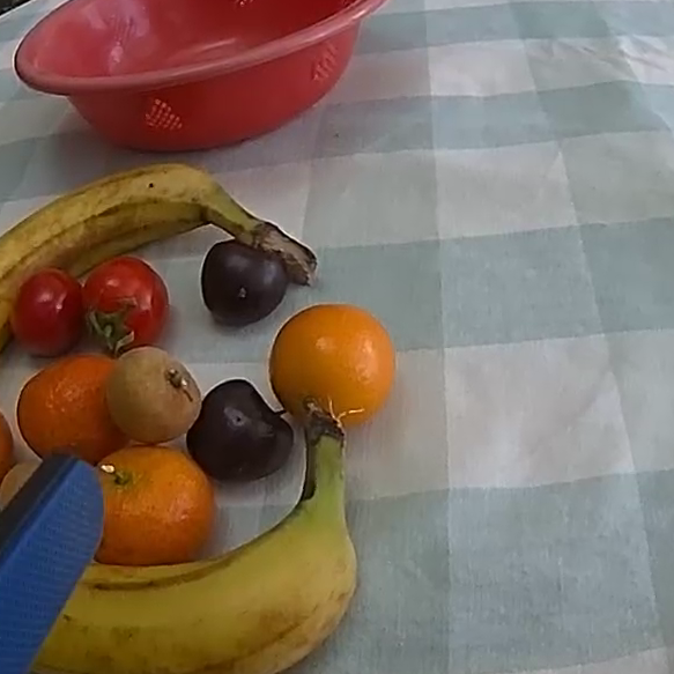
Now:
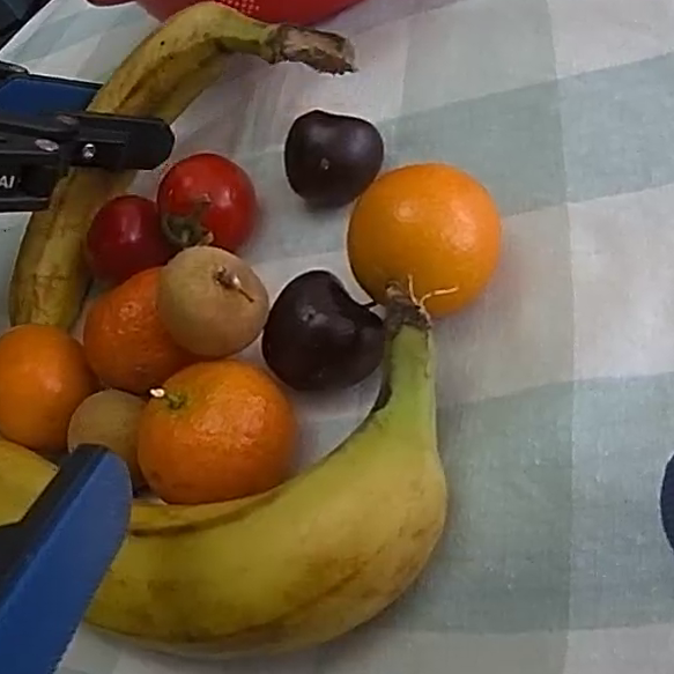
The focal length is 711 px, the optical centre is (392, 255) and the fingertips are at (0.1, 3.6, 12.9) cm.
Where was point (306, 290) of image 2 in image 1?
[232, 396]
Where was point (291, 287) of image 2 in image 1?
[217, 391]
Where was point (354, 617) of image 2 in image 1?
[280, 665]
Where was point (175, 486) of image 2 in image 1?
[119, 551]
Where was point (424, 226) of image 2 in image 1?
[342, 358]
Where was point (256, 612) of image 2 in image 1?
[211, 654]
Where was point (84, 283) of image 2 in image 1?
[1, 346]
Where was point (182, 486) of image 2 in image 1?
[125, 551]
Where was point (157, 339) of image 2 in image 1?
[96, 421]
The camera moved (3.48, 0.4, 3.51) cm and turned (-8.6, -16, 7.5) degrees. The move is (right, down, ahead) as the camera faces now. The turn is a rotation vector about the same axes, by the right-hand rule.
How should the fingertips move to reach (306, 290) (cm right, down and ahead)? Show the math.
In image 1: (232, 396)
Lens distortion: small
Without the rotation = (232, 396) rotated by (8.6, 16, -7.5) degrees = (446, 291)
Shift in x = 446 − 306 = 140 px
Pixels from centre = 446 − 392 = 54 px
Depth = (focal length × move right − pixels from centre × move ahead) ÷ shift = (711 × 3.48 − 54 × 3.51) ÷ 140 = (2474.28 − 189.54) ÷ 140 = 2284.74 ÷ 140 = 16.3 cm
Right of the camera = (x − centre x) × depth ÷ focal length = (306 − 392) × 16.3 ÷ 711 = -2.0 cm
Down from the camera = (y − centre y) × depth ÷ focal length = (290 − 255) × 16.3 ÷ 711 = 0.8 cm
Offset = (right, down, depth) − fingertips = (-2.0, 0.8, 16.3) − (0.1, 3.6, 12.9) = (-2.1, -2.8, 3.4) cm
Between the fingers? no
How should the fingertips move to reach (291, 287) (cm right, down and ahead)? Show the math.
In image 1: (217, 391)
Lens distortion: small
Without the rotation = (217, 391) rotated by (8.6, 16, -7.5) degrees = (432, 288)
Shift in x = 432 − 291 = 141 px
Pixels from centre = 432 − 392 = 40 px
Depth = (focal length × move right − pixels from centre × move ahead) ÷ shift = (711 × 3.48 − 40 × 3.51) ÷ 141 = (2474.28 − 140.4) ÷ 141 = 2333.88 ÷ 141 = 16.6 cm
Right of the camera = (x − centre x) × depth ÷ focal length = (291 − 392) × 16.6 ÷ 711 = -2.4 cm
Down from the camera = (y − centre y) × depth ÷ focal length = (287 − 255) × 16.6 ÷ 711 = 0.7 cm
Offset = (right, down, depth) − fingertips = (-2.4, 0.7, 16.6) − (0.1, 3.6, 12.9) = (-2.5, -2.9, 3.7) cm
Between the fingers? no
